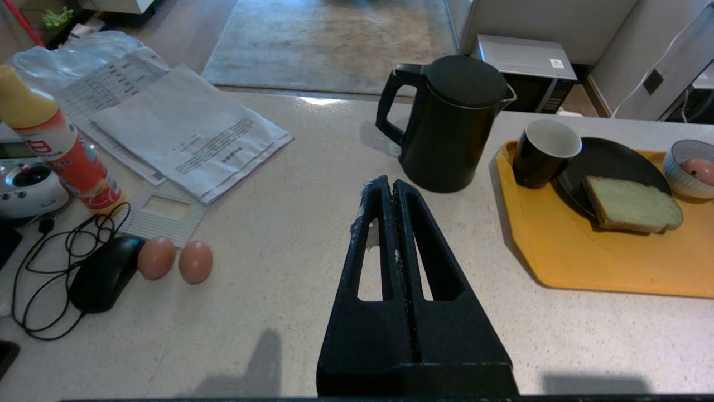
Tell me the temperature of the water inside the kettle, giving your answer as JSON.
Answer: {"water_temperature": null, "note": "cannot tell from the photo"}
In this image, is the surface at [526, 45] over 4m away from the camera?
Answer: No
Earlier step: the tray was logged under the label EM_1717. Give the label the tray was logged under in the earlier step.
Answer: EM_1717
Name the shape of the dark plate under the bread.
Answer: Round
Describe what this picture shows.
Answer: A black gripper reaches over a pale speckled counter holding a dark kettle, two brown eggs, a computer mouse, a spray can, papers, and a yellow tray with a cup, a bowl and a slice of bread on a plate.
